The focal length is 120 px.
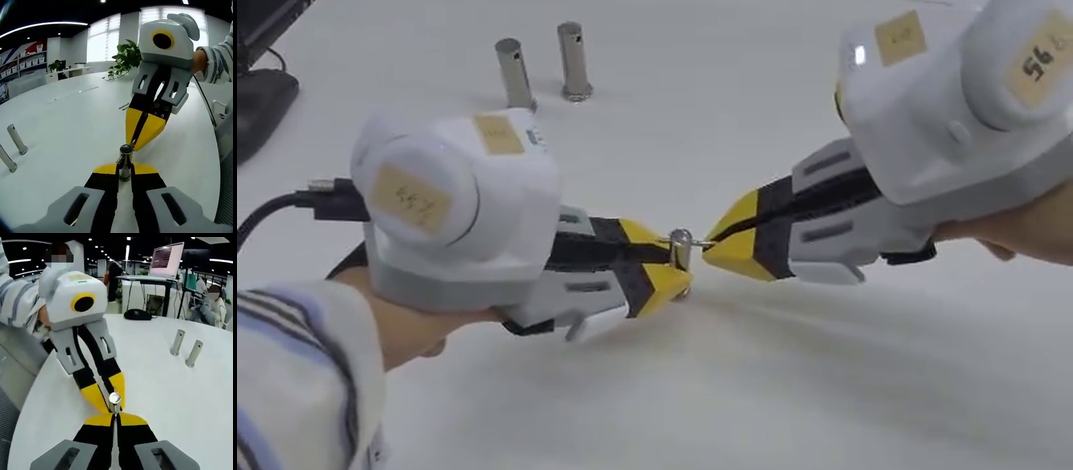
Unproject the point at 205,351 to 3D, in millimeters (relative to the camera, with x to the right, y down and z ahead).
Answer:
(283, -13, 300)

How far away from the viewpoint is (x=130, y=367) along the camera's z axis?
24.2cm

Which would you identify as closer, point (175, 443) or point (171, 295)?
point (175, 443)

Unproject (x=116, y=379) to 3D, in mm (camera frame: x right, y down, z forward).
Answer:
(0, 32, 145)

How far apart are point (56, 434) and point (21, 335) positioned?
227 mm

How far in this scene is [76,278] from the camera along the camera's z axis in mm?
101

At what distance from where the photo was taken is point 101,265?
4.23 meters

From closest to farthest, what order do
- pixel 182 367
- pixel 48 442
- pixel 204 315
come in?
pixel 48 442 < pixel 182 367 < pixel 204 315

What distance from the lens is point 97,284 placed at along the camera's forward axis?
0.11 meters

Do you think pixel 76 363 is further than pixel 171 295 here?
No

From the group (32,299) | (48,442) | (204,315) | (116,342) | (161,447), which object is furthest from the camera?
(204,315)

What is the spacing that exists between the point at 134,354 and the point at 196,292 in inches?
65.39

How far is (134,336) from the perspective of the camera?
34.1 centimetres

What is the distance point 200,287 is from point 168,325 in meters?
3.70

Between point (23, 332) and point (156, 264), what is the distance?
81.1 cm

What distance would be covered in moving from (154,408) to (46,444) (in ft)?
0.59

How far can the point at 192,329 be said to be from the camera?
416 millimetres

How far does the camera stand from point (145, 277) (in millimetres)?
466

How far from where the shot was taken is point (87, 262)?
12.549 feet

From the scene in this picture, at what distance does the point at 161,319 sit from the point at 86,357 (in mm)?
364

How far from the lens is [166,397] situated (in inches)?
7.21

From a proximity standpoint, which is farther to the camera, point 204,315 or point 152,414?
point 204,315

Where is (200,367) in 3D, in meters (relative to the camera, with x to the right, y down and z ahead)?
(0.210, 0.031, 0.241)
